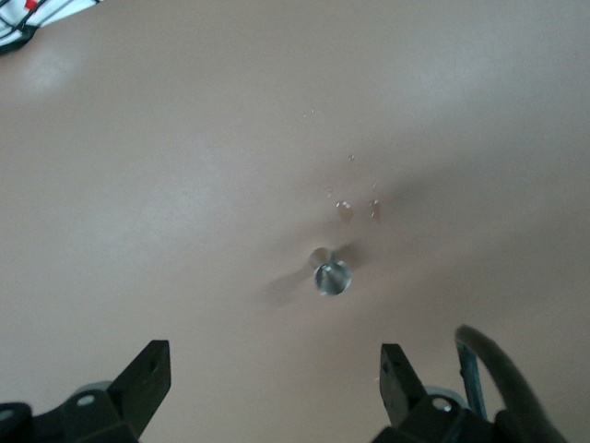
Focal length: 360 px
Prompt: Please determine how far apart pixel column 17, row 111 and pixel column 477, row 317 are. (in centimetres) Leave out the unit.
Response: 81.6

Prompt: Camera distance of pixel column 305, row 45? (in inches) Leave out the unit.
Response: 21.7

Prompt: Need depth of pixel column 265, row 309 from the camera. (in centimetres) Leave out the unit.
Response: 59.9

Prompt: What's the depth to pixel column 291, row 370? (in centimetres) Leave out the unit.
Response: 61.3

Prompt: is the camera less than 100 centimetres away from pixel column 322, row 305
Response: Yes

